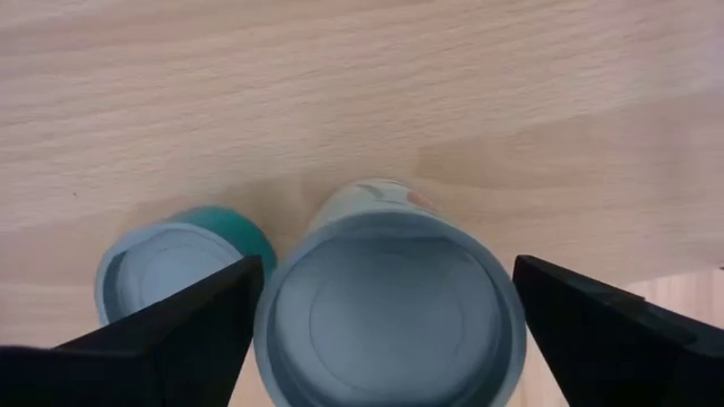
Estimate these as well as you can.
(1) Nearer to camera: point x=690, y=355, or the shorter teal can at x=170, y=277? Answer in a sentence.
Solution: Point x=690, y=355 is nearer.
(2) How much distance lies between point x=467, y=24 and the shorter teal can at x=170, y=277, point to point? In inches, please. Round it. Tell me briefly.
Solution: About 6 in.
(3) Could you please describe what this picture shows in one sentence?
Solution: Two black gripper fingers are on either side of a can-like container with a grey end, with a teal container beside it, above a light wood-grain surface.
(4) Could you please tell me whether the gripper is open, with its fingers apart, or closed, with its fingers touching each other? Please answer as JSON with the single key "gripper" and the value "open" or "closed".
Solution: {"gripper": "open"}
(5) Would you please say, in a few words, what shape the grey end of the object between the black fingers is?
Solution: Round, like a disc
